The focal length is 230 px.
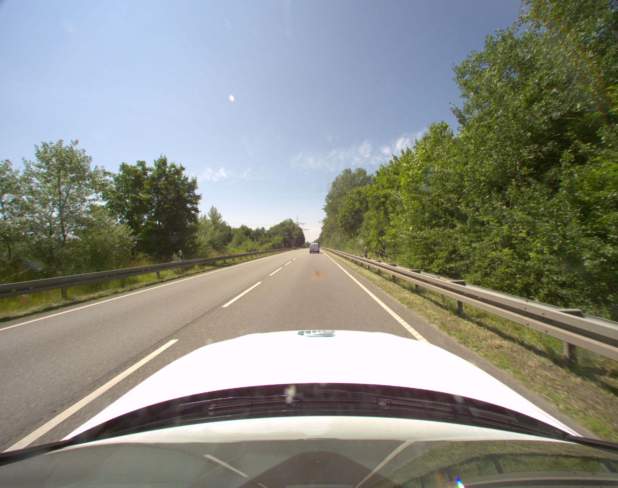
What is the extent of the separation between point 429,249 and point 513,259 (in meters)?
3.76

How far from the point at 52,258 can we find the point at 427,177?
15.8m

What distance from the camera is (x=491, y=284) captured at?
5985 millimetres

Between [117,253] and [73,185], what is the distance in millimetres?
4292

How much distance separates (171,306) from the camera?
19.6ft

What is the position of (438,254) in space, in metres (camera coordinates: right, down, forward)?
(4.37, 0.39, 8.07)

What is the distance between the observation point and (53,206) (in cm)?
1079

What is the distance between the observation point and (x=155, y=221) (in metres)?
18.8

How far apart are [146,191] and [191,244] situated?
20.1ft

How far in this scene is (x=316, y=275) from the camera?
11.4m

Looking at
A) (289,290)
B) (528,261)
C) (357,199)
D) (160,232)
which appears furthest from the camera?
(357,199)

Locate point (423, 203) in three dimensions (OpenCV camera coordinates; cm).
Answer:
(418, -148, 875)

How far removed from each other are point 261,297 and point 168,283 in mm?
5399

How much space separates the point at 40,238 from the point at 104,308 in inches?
361

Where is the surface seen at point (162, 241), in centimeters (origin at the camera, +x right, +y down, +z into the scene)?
(-1144, -11, 1750)

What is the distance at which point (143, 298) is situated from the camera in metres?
6.88

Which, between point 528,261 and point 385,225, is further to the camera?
point 385,225

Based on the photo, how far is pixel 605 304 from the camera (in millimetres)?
4082

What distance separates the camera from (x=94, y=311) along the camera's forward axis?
18.6 ft

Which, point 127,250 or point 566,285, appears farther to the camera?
point 127,250

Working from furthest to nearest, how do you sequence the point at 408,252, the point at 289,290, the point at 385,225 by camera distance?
the point at 385,225
the point at 408,252
the point at 289,290

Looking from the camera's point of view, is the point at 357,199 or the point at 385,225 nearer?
the point at 385,225

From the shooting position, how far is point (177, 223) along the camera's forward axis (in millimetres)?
18360
